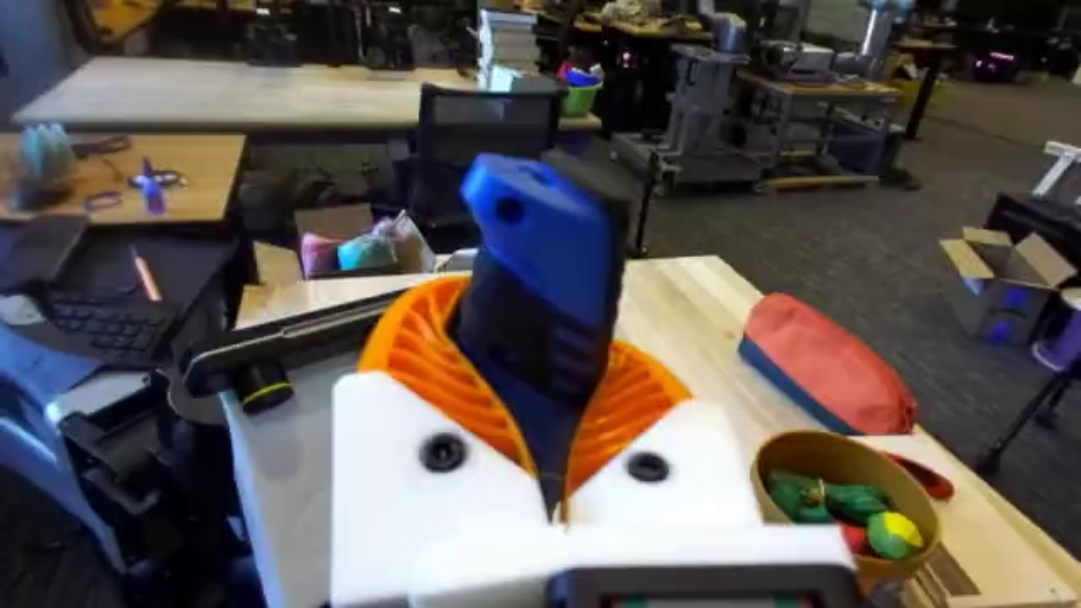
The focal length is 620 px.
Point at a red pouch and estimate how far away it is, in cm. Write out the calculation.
Position in the image: (828, 362)
Edges: (749, 313), (907, 432)
Size in the image = √((907 - 749)² + (432 - 313)²) = 198 px
True size ≈ 23.4 cm
Distance = focal length · true size / size in the image = 620 · 23.4 / 198 = 73.3 cm
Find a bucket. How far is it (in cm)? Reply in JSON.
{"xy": [794, 446], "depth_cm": 54.8}
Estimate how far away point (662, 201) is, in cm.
394.6
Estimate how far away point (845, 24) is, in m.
4.702
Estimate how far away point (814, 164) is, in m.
4.715
